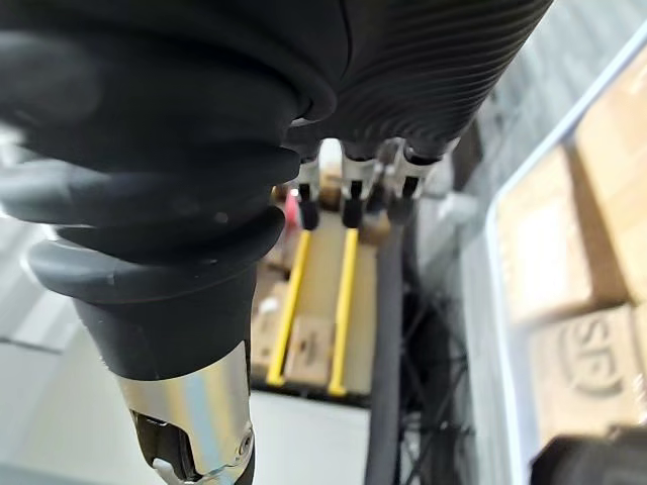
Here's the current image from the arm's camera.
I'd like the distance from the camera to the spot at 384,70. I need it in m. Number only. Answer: 0.066
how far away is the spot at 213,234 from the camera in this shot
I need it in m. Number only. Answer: 0.060
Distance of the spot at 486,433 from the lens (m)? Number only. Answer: 1.042
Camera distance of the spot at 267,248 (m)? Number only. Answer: 0.069
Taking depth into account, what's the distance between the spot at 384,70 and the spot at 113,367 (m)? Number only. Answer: 0.091
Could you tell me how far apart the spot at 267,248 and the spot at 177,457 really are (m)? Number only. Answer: 0.062
